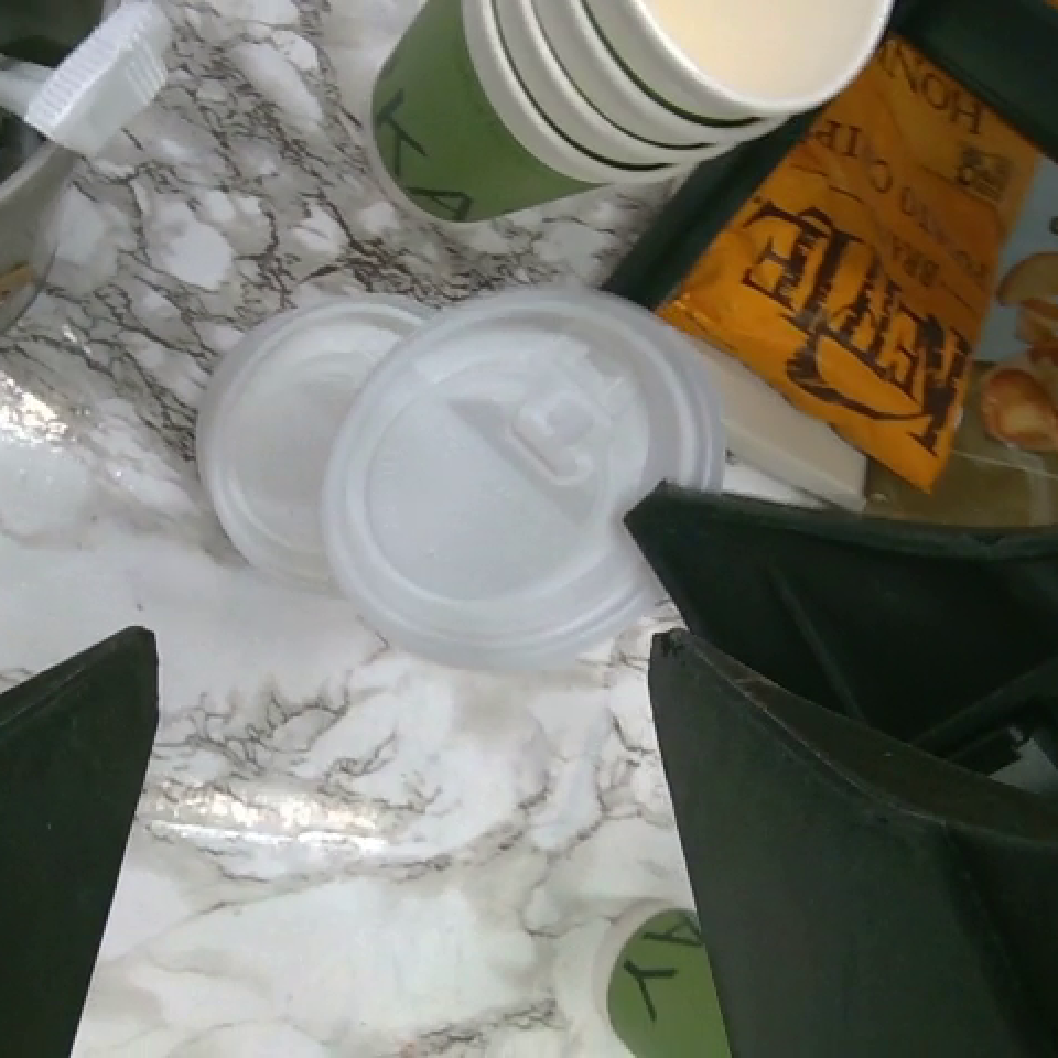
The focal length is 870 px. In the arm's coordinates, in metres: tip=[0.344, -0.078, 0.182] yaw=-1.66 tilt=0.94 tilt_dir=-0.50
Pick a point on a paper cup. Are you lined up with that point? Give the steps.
Paper cup: pixel (726, 65)
Where the gripper would land if it went straight down: (186, 577)
Error right in the image: about 0.079 m
Error up in the image: about 0.119 m
Image right, in the arm's axes = (cos(yaw), sin(yaw)) = (cos(-1.66), sin(-1.66)) = (-0.089, -0.996)
Image up, in the arm's axes = (-sin(yaw), cos(yaw)) = (0.996, -0.089)
Move = error right * image right + error up * image up = 0.079 * (-0.089, -0.996) + 0.119 * (0.996, -0.089) = (0.111, -0.089) m
Goal = tip + move = (0.344, -0.078) + (0.111, -0.089) = (0.455, -0.167) m
Distance to move = sqrt(0.111^2 + (-0.089)^2) = 0.142 m
Lined up (within 0.02 m)? 0.142 >= 0.02, so no
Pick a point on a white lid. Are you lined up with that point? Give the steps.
White lid: pixel (494, 452)
Where the gripper would land if it went straight down: (186, 577)
Error right in the image: about 0.040 m
Error up in the image: about 0.037 m
Image right, in the arm's axes = (cos(yaw), sin(yaw)) = (cos(-1.66), sin(-1.66)) = (-0.089, -0.996)
Image up, in the arm's axes = (-sin(yaw), cos(yaw)) = (0.996, -0.089)
Move = error right * image right + error up * image up = 0.040 * (-0.089, -0.996) + 0.037 * (0.996, -0.089) = (0.033, -0.043) m
Goal = tip + move = (0.344, -0.078) + (0.033, -0.043) = (0.377, -0.121) m
Distance to move = sqrt(0.033^2 + (-0.043)^2) = 0.054 m
Lined up (within 0.02 m)? 0.054 >= 0.02, so no
